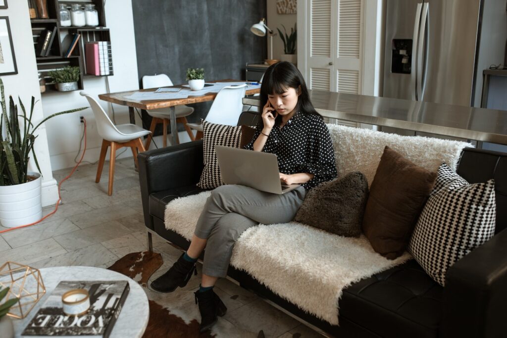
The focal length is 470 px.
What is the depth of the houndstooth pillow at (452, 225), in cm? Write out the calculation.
Endpoints: (485, 181), (443, 286)
Physical size ≈ 36.2 cm
Size in pixels = √((485 - 443)² + (286 - 181)²) = 113 px
Depth = focal length · physical size / size in pixels = 470 · 36.2 / 113 = 150.6 cm
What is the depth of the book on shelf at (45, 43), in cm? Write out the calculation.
Endpoints: (46, 29), (38, 56)
Physical size ≈ 25.2 cm
Size in pixels = √((46 - 38)² + (56 - 29)²) = 28 px
Depth = focal length · physical size / size in pixels = 470 · 25.2 / 28 = 423.0 cm
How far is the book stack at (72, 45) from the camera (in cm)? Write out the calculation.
Endpoints: (78, 33), (67, 57)
Physical size ≈ 23.4 cm
Size in pixels = √((78 - 67)² + (57 - 33)²) = 26 px
Depth = focal length · physical size / size in pixels = 470 · 23.4 / 26 = 423.0 cm
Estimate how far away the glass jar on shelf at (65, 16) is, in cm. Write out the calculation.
Endpoints: (64, 4), (65, 26)
Physical size ≈ 20.2 cm
Size in pixels = √((65 - 64)² + (26 - 4)²) = 22 px
Depth = focal length · physical size / size in pixels = 470 · 20.2 / 22 = 431.5 cm
